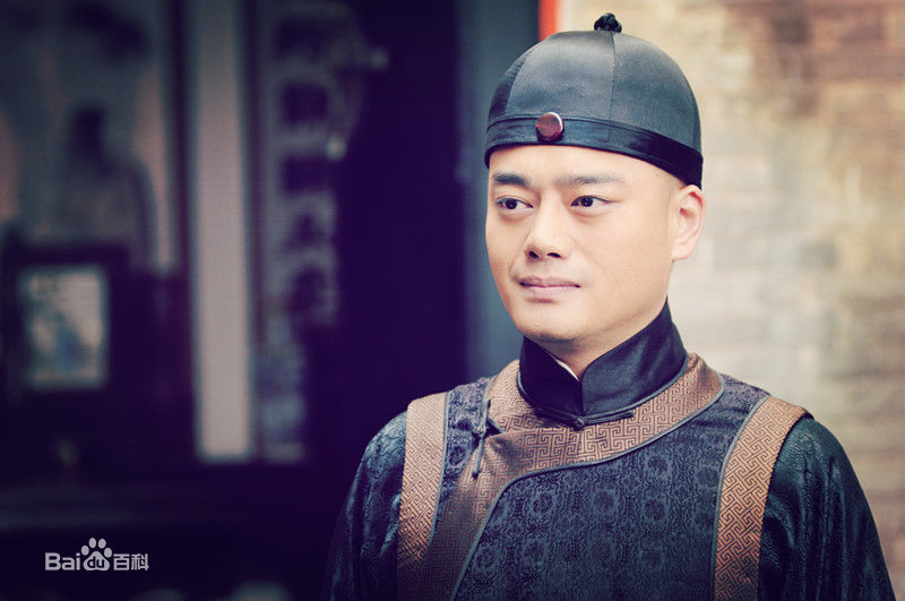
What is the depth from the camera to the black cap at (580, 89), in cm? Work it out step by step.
Edges: (487, 116), (700, 116)
Real span across the line of sight ≈ 18.2 cm
Span in the image = 700 - 487 = 213 px
Focal length ≈ 3000 px
Distance = focal length × real span / span in the image = 3000 × 18.2 / 213 = 256.3 cm
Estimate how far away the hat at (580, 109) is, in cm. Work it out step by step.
Edges: (486, 118), (700, 118)
Real span across the line of sight ≈ 18.2 cm
Span in the image = 700 - 486 = 214 px
Distance = focal length × real span / span in the image = 3000 × 18.2 / 214 = 255.1 cm
